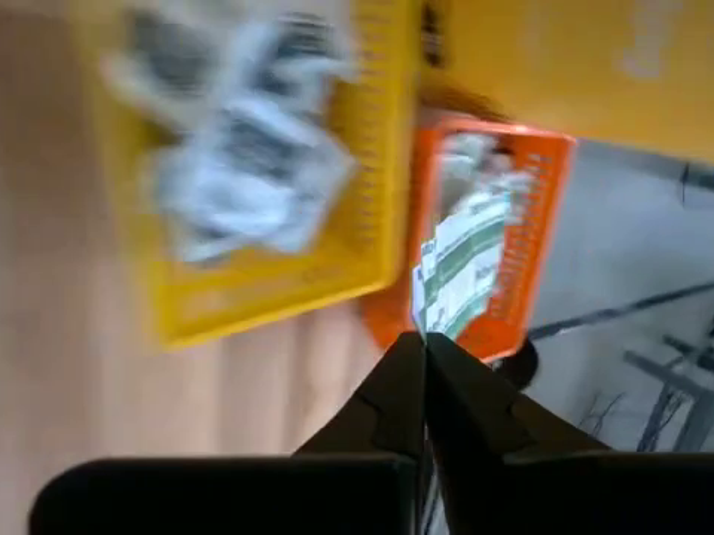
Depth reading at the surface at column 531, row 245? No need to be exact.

314 mm.

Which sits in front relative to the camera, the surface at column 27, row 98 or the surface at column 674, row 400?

The surface at column 27, row 98.

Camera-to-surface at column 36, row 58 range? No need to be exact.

181 mm.

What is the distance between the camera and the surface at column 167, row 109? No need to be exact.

178 mm.

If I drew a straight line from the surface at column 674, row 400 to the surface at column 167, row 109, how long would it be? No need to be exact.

2775 mm.

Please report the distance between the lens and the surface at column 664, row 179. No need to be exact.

2359 mm.

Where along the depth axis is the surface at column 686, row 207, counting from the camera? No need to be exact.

2631 mm.

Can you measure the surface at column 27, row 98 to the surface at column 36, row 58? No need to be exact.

15 mm.

